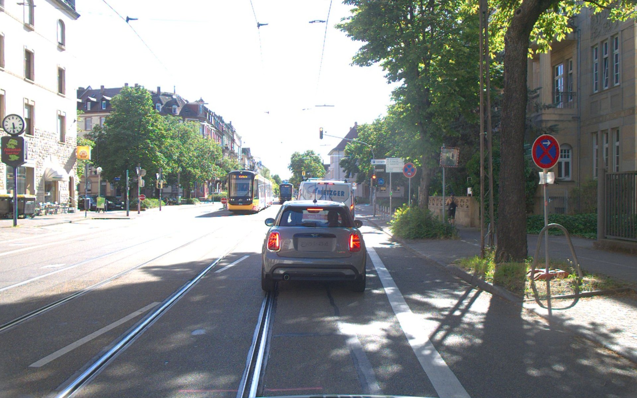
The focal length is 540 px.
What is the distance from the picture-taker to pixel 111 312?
7.03m

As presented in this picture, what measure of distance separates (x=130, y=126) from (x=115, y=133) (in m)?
1.77

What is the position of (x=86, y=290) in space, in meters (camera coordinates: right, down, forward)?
(-3.86, 1.47, 8.73)

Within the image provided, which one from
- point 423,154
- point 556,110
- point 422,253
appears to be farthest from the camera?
point 556,110

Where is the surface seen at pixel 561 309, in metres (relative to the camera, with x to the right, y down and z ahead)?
(3.50, 1.60, 7.90)

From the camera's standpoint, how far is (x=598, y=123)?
2552cm

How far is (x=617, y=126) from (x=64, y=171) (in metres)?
35.4

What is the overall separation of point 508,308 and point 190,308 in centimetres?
461

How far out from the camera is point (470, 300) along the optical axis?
8352mm

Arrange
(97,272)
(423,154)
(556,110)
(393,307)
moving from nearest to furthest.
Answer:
(393,307) < (97,272) < (423,154) < (556,110)

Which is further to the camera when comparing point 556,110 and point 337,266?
point 556,110

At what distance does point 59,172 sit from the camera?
38.5 metres

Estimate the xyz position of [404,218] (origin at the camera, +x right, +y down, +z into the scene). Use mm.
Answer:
(3221, 842, 21286)

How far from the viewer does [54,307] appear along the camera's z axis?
7437 millimetres

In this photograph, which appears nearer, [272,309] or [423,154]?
[272,309]

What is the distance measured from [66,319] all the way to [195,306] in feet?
5.38

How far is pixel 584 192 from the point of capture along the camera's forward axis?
24.0 m

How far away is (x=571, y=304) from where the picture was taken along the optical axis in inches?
322

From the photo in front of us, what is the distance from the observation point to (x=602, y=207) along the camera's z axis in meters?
15.0

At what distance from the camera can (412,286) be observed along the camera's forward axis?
9484mm

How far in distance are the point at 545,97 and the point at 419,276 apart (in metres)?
20.0

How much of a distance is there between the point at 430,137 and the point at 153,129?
4684cm

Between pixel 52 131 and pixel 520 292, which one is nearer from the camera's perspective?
pixel 520 292
